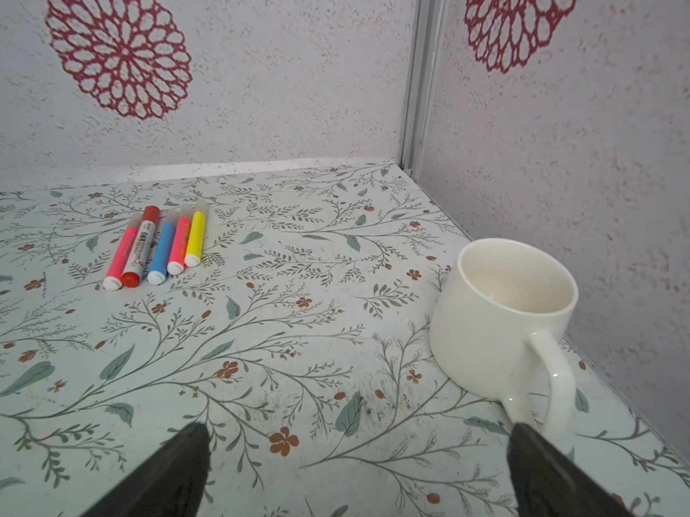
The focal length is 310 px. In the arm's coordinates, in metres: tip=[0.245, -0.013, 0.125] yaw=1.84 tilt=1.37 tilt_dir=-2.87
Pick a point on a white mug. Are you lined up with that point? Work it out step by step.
White mug: at (510, 293)
Spot straight below the gripper: below the image
Offset right in the image: about 0.132 m
Offset up in the image: about 0.149 m
Image right, in the arm's axes = (cos(yaw), sin(yaw)) = (cos(1.84), sin(1.84)) = (-0.266, 0.964)
Image up, in the arm's axes = (-sin(yaw), cos(yaw)) = (-0.964, -0.266)
Move = offset right * image right + offset up * image up = 0.132 * (-0.266, 0.964) + 0.149 * (-0.964, -0.266) = (-0.179, 0.088) m
Target = tip + move = (0.245, -0.013) + (-0.179, 0.088) = (0.066, 0.075) m
Length of the move = sqrt((-0.179)^2 + 0.088^2) = 0.199 m
Lined up (within 0.02 m)? 0.199 >= 0.02, so no
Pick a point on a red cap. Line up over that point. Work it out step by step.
Red cap: at (150, 213)
Spot straight below the gripper: below the image
Offset right in the image: about -0.269 m
Offset up in the image: about 0.312 m
Image right, in the arm's axes = (cos(yaw), sin(yaw)) = (cos(1.84), sin(1.84)) = (-0.266, 0.964)
Image up, in the arm's axes = (-sin(yaw), cos(yaw)) = (-0.964, -0.266)
Move = offset right * image right + offset up * image up = -0.269 * (-0.266, 0.964) + 0.312 * (-0.964, -0.266) = (-0.229, -0.342) m
Target = tip + move = (0.245, -0.013) + (-0.229, -0.342) = (0.016, -0.355) m
Length of the move = sqrt((-0.229)^2 + (-0.342)^2) = 0.412 m
Lined up to begin with (within 0.02 m)? 0.412 >= 0.02, so no
